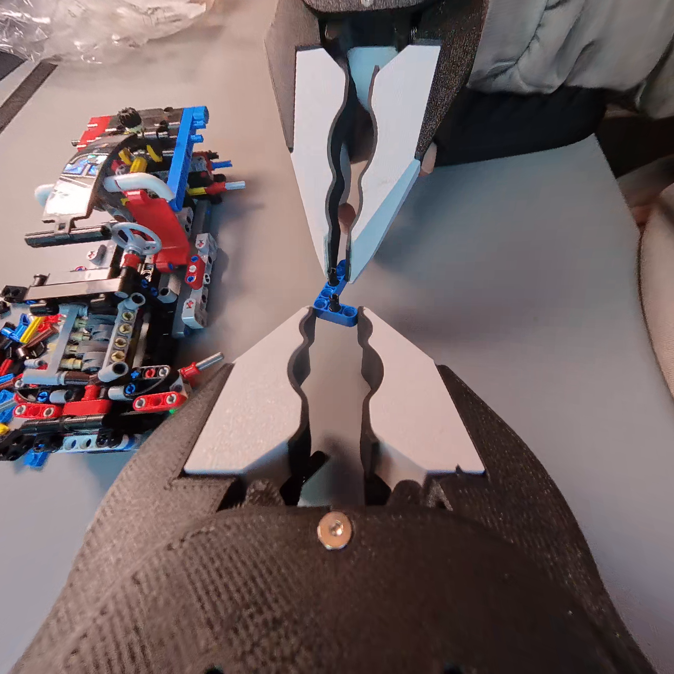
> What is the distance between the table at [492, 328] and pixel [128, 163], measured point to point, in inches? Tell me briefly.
About 10.8 inches, straight-line.
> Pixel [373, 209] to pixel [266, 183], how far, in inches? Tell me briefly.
Around 5.8 inches, point to point.
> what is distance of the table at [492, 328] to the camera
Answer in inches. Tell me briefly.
Depth: 6.8 inches.
